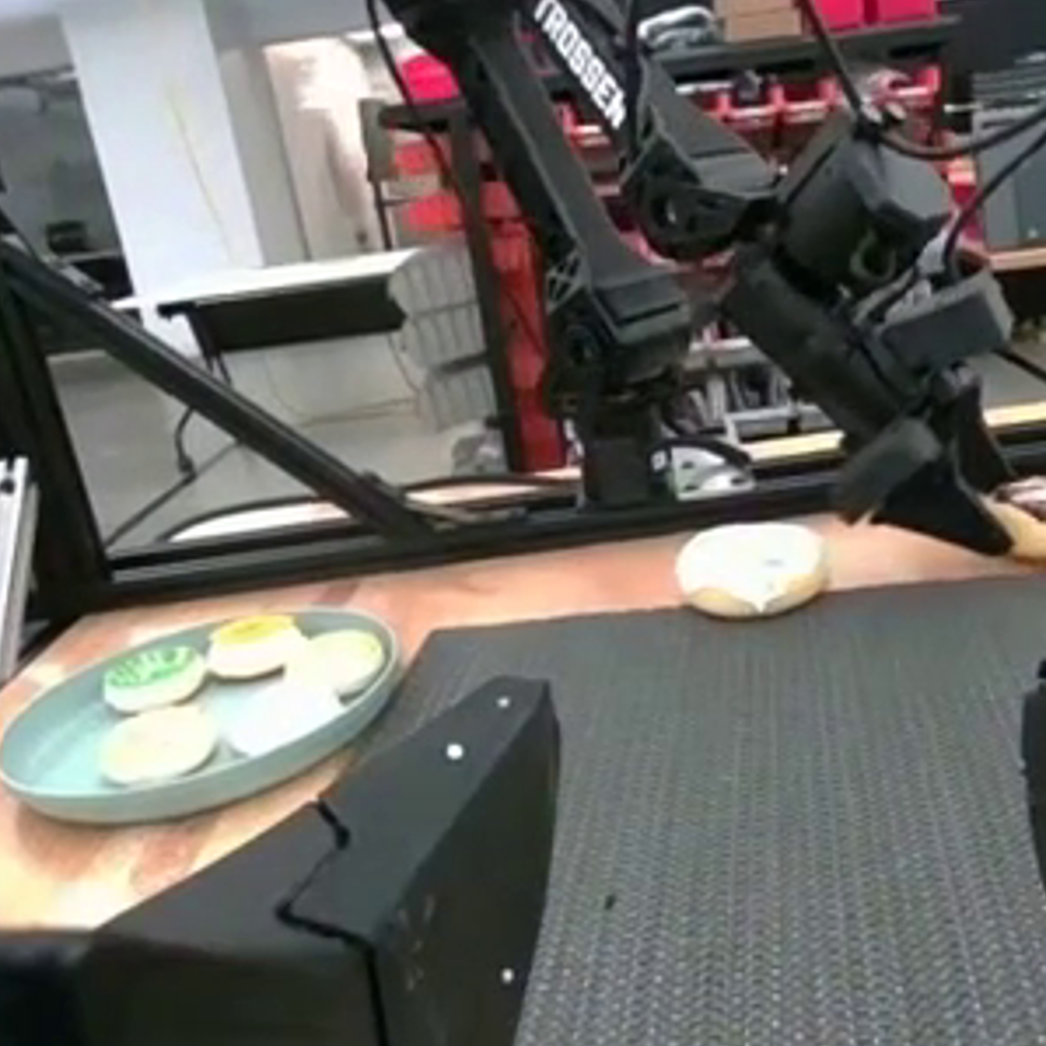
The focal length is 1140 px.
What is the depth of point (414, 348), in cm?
268.6
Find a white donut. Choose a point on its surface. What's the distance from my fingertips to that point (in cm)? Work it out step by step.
Where the fingertips would meet: pixel (790, 704), depth ~ 10.9 cm
White donut: pixel (750, 568), depth ~ 58.5 cm
Forward = object depth - fingertip depth = 58.5 - 10.9 = 47.6 cm
Right of the fingertips ~ 2.5 cm
Down from the fingertips ~ 1.1 cm
Total distance = sqrt(forward**2 + right**2 + down**2) = sqrt(47.6**2 + 2.5**2 + 1.1**2) = 47.7 cm
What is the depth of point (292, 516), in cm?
80.3
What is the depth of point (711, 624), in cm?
58.1
